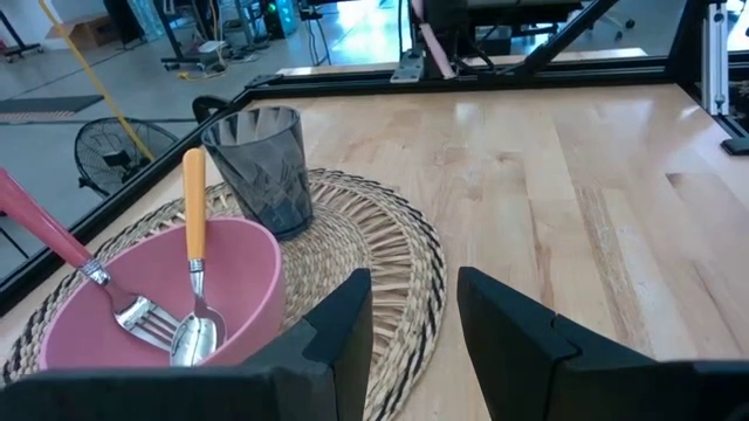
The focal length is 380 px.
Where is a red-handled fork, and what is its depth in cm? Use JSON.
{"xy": [144, 319], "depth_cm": 28.3}
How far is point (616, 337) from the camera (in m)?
0.267
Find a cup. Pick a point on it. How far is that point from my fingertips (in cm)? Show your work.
Where the fingertips would meet: pixel (413, 280), depth: about 11.0 cm
Cup: pixel (274, 152), depth: about 32.7 cm
Forward = object depth - fingertip depth = 32.7 - 11.0 = 21.7 cm
Right of the fingertips: about -9.9 cm
Down from the fingertips: about -7.2 cm
Total distance = sqrt(forward^2 + right^2 + down^2) = sqrt(21.7^2 + (-9.9)^2 + (-7.2)^2) = 24.9 cm
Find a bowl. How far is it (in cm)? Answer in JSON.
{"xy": [87, 343], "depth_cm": 25.3}
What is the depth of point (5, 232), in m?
2.049
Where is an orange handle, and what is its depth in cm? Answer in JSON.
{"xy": [193, 159], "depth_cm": 31.1}
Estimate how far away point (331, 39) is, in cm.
393.1
